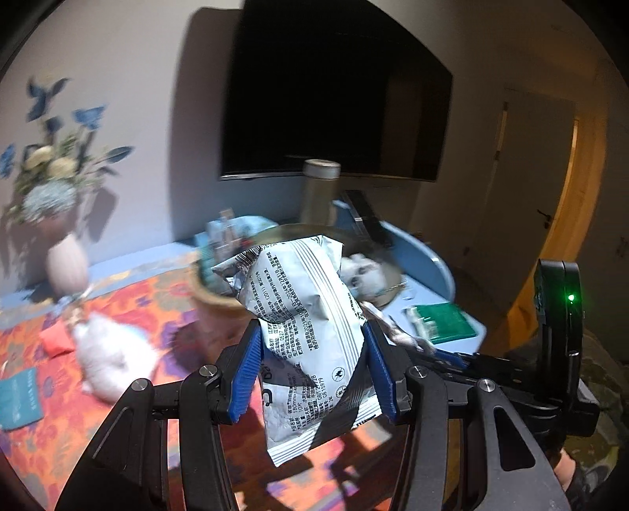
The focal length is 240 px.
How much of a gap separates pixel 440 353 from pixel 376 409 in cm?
10.4

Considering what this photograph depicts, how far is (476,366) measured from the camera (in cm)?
15.8

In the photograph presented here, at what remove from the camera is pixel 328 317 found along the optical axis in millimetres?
110

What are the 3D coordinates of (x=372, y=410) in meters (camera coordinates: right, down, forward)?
(0.032, 0.080, 0.110)

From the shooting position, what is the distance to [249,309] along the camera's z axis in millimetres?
122

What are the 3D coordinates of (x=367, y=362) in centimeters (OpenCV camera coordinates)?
(2.7, 4.8, 10.7)

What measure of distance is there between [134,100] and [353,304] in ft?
1.73

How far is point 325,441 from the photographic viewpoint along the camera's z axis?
100mm

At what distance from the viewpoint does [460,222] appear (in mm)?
1911

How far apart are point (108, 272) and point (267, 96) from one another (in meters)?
0.48

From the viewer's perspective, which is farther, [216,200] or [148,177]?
[216,200]

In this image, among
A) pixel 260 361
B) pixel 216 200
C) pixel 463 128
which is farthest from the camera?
pixel 463 128

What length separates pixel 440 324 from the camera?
374 mm

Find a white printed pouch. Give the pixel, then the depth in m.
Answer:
(302, 326), 0.112 m

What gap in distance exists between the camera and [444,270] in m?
0.46

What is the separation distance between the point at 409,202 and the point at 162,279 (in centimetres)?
112.6

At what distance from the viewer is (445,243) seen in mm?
1882

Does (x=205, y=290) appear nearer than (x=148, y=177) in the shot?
Yes
